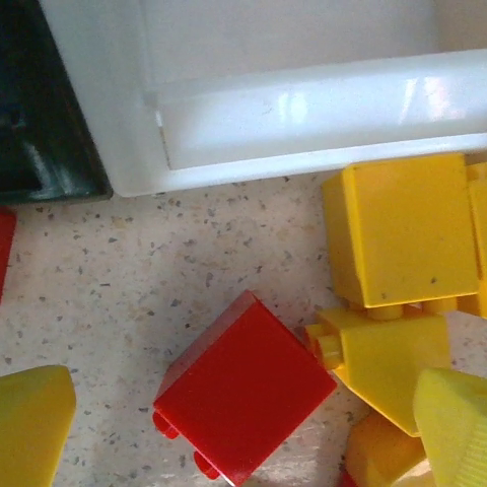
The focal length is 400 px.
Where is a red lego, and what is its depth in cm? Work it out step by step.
Location: (248, 383)
Edges: (189, 441), (294, 334)
Size in pixels = √((294 - 189)² + (441 - 334)²) = 150 px
Actual size ≈ 3.8 cm
Depth = focal length · actual size / size in pixels = 400 · 3.8 / 150 = 10.1 cm
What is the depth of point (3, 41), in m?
0.080
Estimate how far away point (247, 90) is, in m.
0.094
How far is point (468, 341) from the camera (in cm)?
13.7
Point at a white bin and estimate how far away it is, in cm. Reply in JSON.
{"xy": [200, 91], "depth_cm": 9.2}
